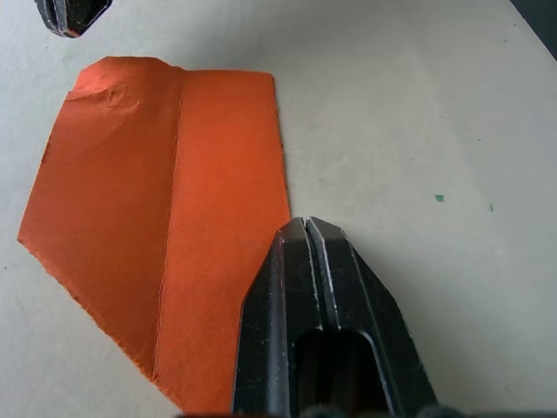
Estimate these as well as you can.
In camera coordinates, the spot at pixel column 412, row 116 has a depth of 0.12 meters.
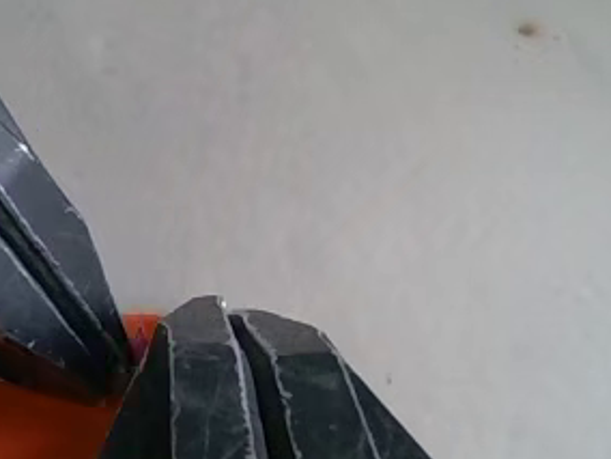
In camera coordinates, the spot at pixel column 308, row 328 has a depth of 0.09 meters.
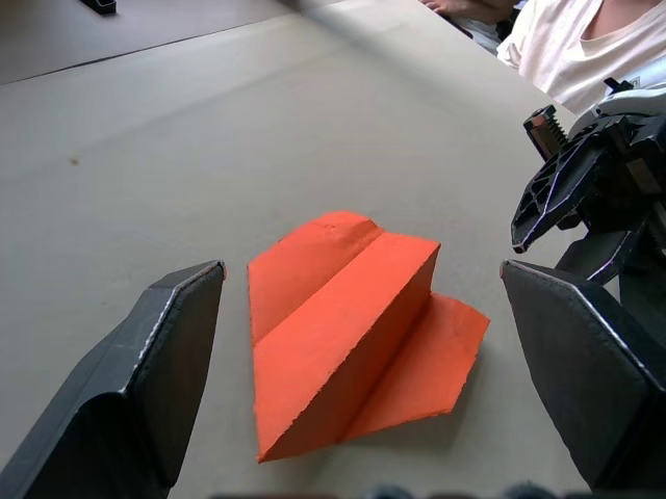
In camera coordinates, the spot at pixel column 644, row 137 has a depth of 0.17 meters.
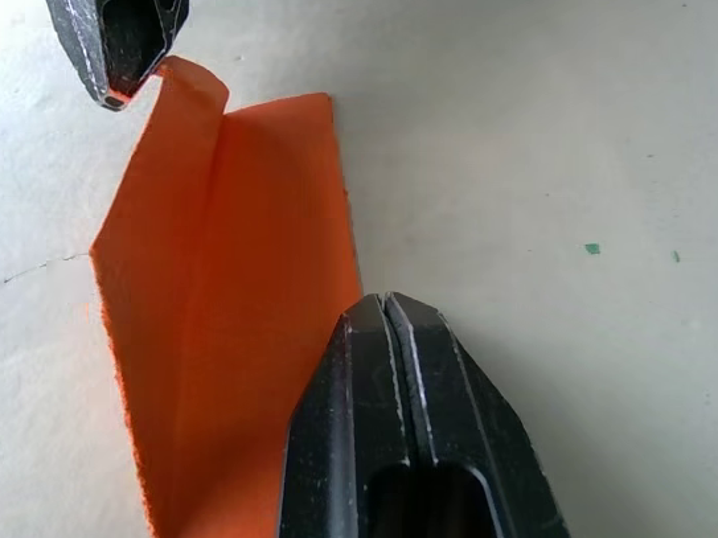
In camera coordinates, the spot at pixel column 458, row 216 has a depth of 0.11 meters.
